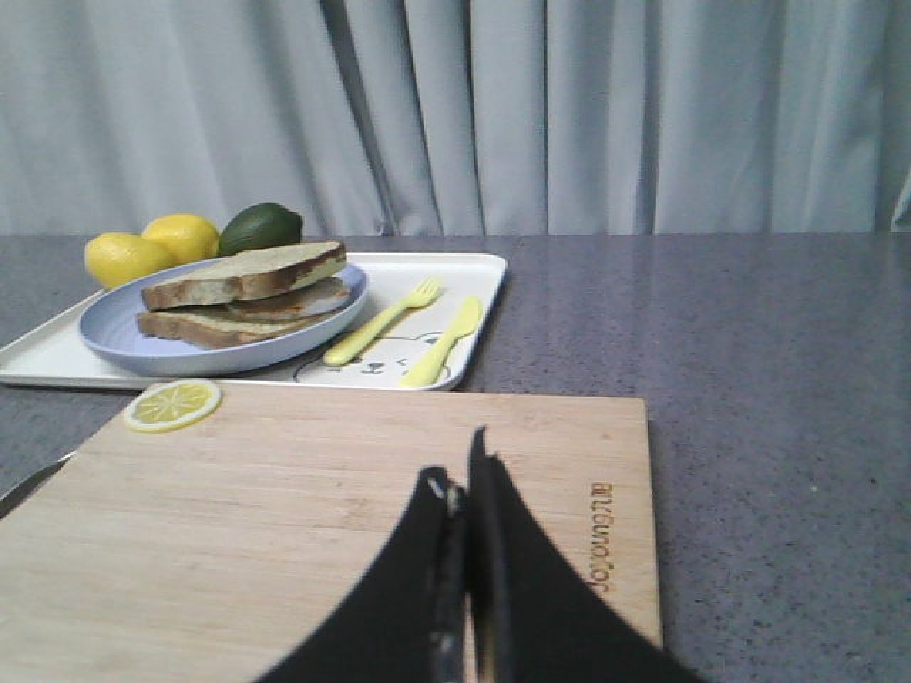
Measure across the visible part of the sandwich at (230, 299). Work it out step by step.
Physical span ≈ 16.1 cm
Opposite edges: (136, 319), (339, 278)
Span in pixels = √((339 - 136)² + (319 - 278)²) = 207 px
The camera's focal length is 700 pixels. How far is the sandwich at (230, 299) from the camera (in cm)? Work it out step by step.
Depth = focal length × physical span / span in pixels = 700 × 16.1 / 207 = 54.4 cm
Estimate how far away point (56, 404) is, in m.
0.502
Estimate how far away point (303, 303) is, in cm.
53.2
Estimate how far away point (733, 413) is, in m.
0.428
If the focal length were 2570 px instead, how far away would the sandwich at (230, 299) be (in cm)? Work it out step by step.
Depth = focal length × physical span / span in pixels = 2570 × 16.1 / 207 = 199.9 cm
